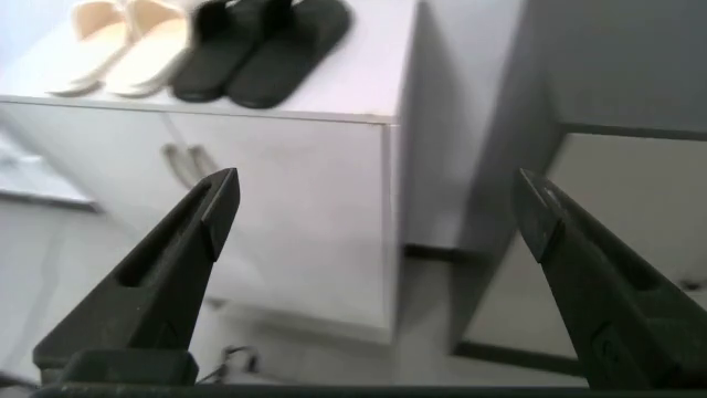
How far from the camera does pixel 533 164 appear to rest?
38.5cm

